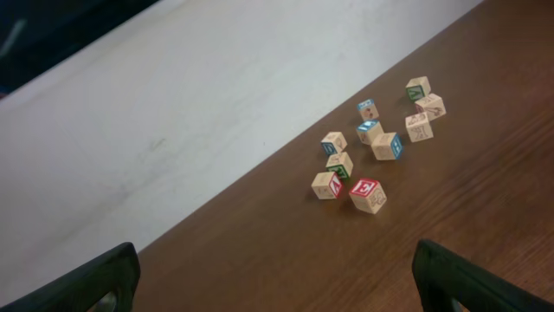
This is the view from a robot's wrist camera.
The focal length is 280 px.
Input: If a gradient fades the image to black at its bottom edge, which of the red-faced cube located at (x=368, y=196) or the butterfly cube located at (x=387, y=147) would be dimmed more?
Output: The red-faced cube
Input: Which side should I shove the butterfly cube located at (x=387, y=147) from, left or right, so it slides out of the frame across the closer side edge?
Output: Left
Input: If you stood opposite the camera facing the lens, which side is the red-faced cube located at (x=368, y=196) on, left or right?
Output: Left
